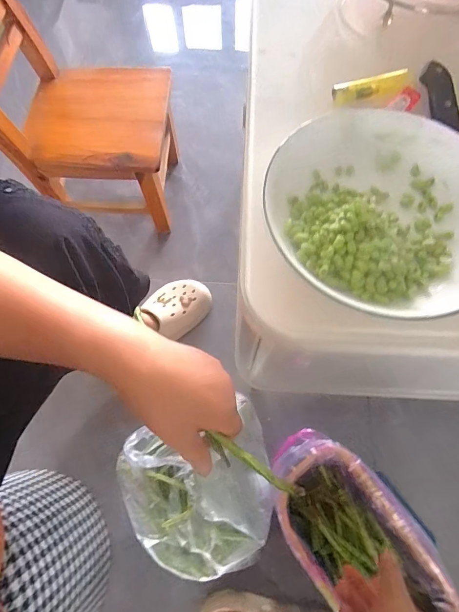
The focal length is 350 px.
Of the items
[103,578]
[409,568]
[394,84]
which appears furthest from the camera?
[103,578]

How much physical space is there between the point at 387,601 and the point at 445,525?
15.96 inches

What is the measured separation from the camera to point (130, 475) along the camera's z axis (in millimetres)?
574

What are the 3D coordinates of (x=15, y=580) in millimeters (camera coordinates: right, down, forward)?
(-230, 295, 378)

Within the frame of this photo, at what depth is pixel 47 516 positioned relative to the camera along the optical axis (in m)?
0.48

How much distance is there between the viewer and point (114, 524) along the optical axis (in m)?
0.60

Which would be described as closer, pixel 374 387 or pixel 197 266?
pixel 374 387

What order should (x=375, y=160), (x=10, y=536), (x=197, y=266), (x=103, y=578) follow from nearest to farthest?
(x=375, y=160) < (x=10, y=536) < (x=103, y=578) < (x=197, y=266)

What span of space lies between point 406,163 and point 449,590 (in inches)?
20.44

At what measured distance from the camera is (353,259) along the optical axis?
25.3 centimetres

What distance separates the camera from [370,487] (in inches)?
19.38

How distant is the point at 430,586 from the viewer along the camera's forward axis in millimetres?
464

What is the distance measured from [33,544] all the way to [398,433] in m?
0.62

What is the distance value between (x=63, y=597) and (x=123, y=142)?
0.69 m

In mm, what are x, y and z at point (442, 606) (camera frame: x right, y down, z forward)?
(272, 384, 450)

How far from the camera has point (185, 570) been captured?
20.70 inches

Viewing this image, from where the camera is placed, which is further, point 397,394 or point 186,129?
point 186,129

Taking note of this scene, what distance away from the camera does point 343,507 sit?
504 mm

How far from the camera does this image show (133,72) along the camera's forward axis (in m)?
0.70

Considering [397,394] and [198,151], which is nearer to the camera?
[397,394]

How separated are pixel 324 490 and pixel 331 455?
2.76 inches

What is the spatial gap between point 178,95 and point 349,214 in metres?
0.91

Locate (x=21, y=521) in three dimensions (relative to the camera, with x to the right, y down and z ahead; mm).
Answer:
(-260, 270, 441)
